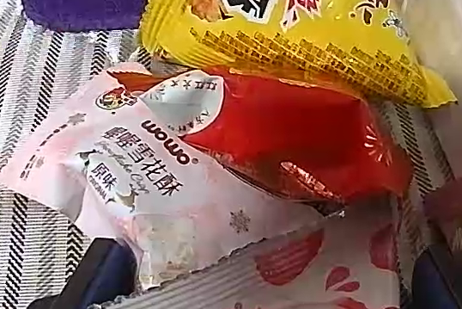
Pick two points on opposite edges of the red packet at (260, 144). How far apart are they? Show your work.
Physical size: about 2.2 cm
Edge pixels: (254, 183), (271, 78)
Size in the image = sqrt((271 - 254)^2 + (183 - 78)^2) = 106 px
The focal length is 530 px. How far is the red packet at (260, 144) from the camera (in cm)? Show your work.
Depth = focal length * physical size / size in the image = 530 * 2.2 / 106 = 11.0 cm
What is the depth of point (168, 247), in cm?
9.9
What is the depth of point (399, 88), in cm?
13.0
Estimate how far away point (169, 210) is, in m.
0.10
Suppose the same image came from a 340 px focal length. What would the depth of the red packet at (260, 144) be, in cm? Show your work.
Depth = focal length * physical size / size in the image = 340 * 2.2 / 106 = 7.1 cm
